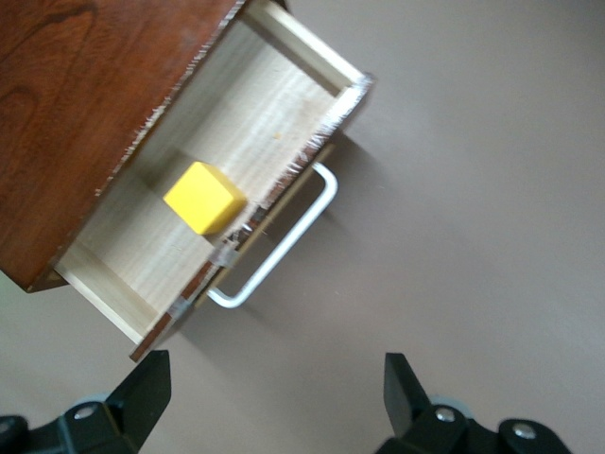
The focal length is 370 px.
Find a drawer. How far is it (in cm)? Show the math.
Location: (271, 92)
Edge pixels: (103, 312), (316, 37)
Size in the image = sqrt((316 - 103)**2 + (312 - 37)**2) = 348 px
True size ~ 32.0 cm
Distance from the camera = focal length * true size / size in the image = 370 * 32.0 / 348 = 34.0 cm
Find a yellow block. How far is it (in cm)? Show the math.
Location: (206, 200)
Edge pixels: (182, 176), (228, 221)
Size in the image = sqrt((228 - 182)**2 + (221 - 176)**2) = 64 px
True size ~ 5.8 cm
Distance from the camera = focal length * true size / size in the image = 370 * 5.8 / 64 = 33.5 cm
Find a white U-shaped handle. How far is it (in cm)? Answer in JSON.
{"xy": [233, 302], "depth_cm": 35.1}
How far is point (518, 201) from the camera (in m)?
0.446
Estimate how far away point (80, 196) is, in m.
0.306
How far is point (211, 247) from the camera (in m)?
0.386
